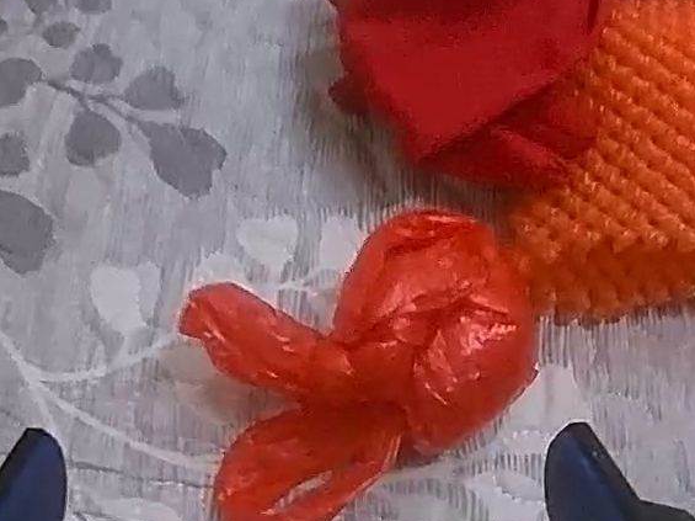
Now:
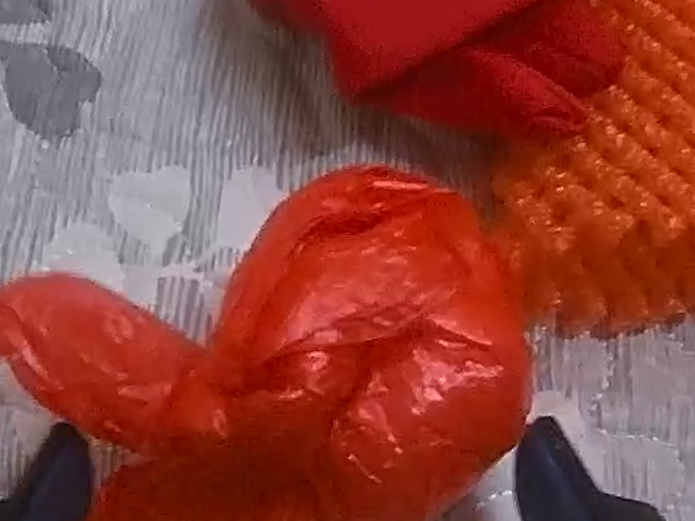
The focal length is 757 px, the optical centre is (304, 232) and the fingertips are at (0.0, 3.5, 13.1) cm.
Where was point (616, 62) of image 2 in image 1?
[592, 133]
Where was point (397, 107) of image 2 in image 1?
[441, 170]
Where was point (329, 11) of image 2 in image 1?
[395, 106]
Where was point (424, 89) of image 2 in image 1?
[460, 157]
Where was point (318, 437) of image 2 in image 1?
[405, 373]
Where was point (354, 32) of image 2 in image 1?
[413, 120]
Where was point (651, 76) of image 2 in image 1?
[615, 141]
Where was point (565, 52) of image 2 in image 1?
[556, 129]
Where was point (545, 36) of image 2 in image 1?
[543, 118]
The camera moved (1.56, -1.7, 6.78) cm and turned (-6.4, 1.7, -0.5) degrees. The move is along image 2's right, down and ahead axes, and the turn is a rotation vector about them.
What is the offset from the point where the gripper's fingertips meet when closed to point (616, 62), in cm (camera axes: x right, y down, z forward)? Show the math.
Same point in image 1: (592, 133)
Lens distortion: large, but it mostly cancels out here
With the camera's turn undone = (592, 133) rotated by (6.4, -1.7, 0.5) degrees = (573, 49)
Parallax in x = 573 - 616 = -43 px
Pixels from centre = 573 - 304 = 269 px
Depth = (focal length * move right - pixels from centre * move ahead) / parallax = (757 * 1.56 - 269 * 6.78) / (-43) = (1180.92 - 1823.82) / (-43) = -642.9 / (-43) = 15.0 cm
Right of the camera ≈ 6.7 cm
Down from the camera ≈ -3.6 cm
From the fingertips = (right, down, depth) - fingertips = (6.7, -3.6, 15.0) - (0.0, 3.5, 13.1) = (6.7, -7.1, 1.9) cm
Is that point where the fingertips would close? no
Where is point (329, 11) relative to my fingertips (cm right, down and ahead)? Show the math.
Same point in image 1: (395, 106)
Lens distortion: small
With the camera's turn undone = (395, 106) rotated by (6.4, -1.7, 0.5) degrees = (376, 18)
Parallax in x = 376 - 329 = 47 px
Pixels from centre = 376 - 304 = 72 px
Depth = (focal length * move right - pixels from centre * move ahead) / parallax = (757 * 1.56 - 72 * 6.78) / 47 = (1180.92 - 488.16) / 47 = 692.76 / 47 = 14.7 cm
Right of the camera = (x - centre x) * depth / focal length = (329 - 304) * 14.7 / 757 = 0.5 cm
Down from the camera = (y - centre y) * depth / focal length = (11 - 232) * 14.7 / 757 = -4.3 cm
From the fingertips = (right, down, depth) - fingertips = (0.5, -4.3, 14.7) - (0.0, 3.5, 13.1) = (0.5, -7.8, 1.6) cm
Is that point where the fingertips would close? no
